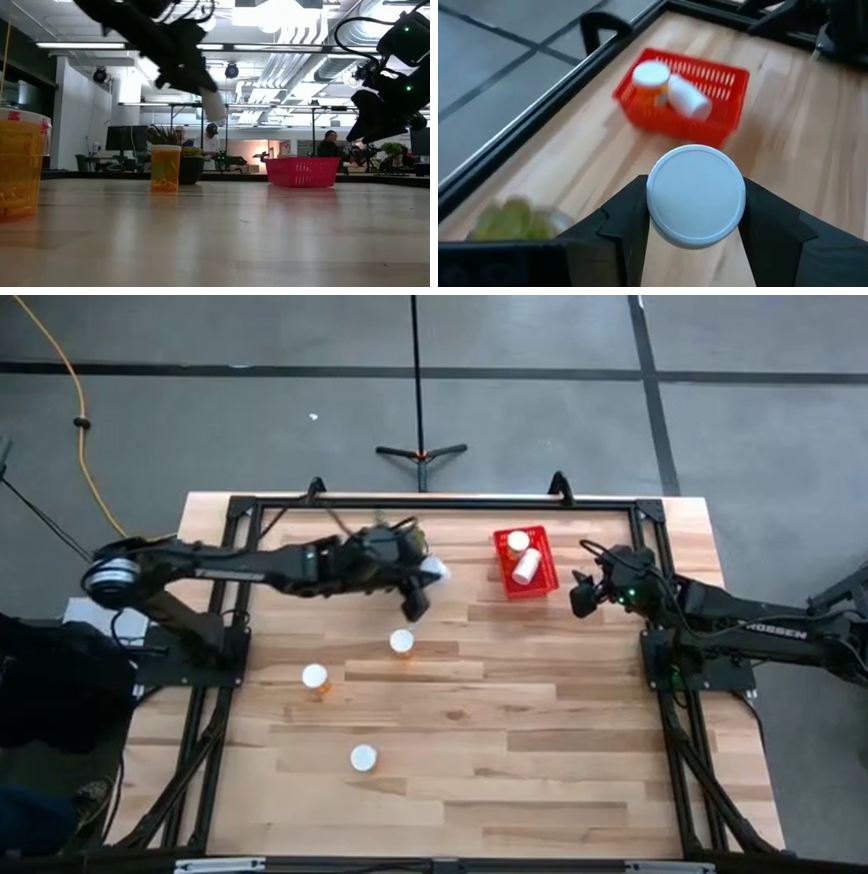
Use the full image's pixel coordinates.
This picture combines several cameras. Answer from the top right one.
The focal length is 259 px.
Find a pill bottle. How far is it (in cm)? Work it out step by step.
Location: (696, 195)
Endpoints: (695, 144), (695, 249)
Size in pixels = 249 - 144 = 105 px
True size ≈ 3.8 cm
Depth = focal length × true size / size in pixels = 259 × 3.8 / 105 = 9.4 cm
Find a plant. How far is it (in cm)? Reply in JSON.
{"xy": [510, 221], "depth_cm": 19.4}
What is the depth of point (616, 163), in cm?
31.8
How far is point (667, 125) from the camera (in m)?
0.323
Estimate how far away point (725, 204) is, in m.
0.091
